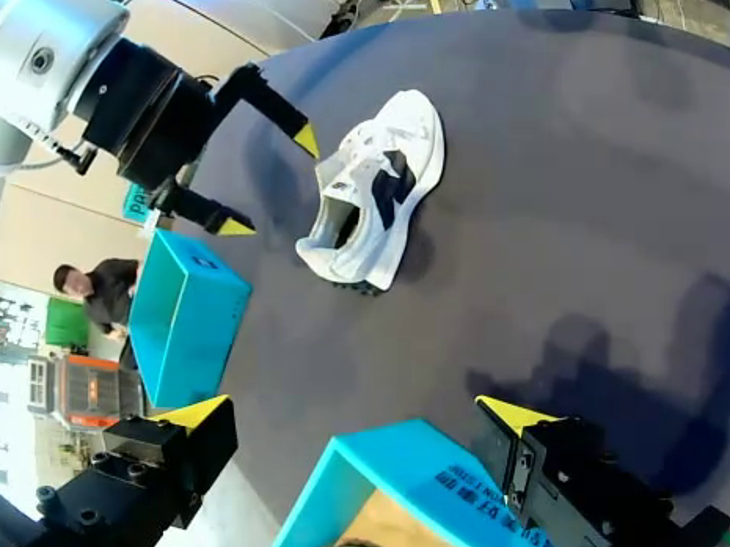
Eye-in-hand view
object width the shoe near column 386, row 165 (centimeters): 13.1
